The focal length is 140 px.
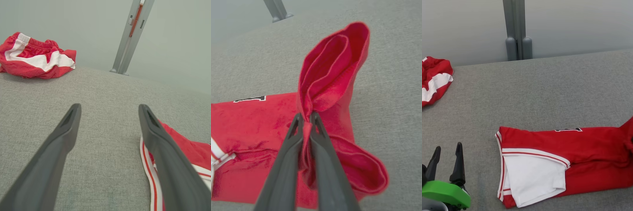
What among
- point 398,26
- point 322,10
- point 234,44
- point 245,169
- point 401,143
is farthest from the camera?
point 234,44

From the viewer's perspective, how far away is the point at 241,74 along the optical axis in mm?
291

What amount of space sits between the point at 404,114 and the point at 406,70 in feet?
0.218

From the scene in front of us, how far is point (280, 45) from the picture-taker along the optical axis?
305 mm

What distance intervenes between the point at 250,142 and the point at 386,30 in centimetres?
28.5

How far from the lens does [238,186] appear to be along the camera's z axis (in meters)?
0.190

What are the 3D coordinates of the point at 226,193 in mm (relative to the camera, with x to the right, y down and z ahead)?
(-128, 126, 191)

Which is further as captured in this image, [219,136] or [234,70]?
[234,70]

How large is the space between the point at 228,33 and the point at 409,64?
0.834 meters

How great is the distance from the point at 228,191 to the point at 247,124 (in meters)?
0.099

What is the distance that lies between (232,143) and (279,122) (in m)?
0.076

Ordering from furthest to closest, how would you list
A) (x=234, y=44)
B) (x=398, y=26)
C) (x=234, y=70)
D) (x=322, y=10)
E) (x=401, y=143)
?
(x=234, y=44)
(x=322, y=10)
(x=234, y=70)
(x=398, y=26)
(x=401, y=143)

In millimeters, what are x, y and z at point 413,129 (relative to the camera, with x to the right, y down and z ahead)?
(110, 28, 175)

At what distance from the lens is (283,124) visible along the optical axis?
0.205m

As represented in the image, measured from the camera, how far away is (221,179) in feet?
0.650

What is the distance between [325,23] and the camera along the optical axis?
307 mm

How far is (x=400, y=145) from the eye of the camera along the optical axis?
17.2 cm

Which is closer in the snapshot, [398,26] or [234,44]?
[398,26]

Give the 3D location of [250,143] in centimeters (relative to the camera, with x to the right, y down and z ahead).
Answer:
(-9.5, 5.5, 19.8)

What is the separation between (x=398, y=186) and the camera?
0.517 feet

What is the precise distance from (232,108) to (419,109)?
272 millimetres

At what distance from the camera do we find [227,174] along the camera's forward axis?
19.9cm

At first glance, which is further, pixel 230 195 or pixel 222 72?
pixel 222 72
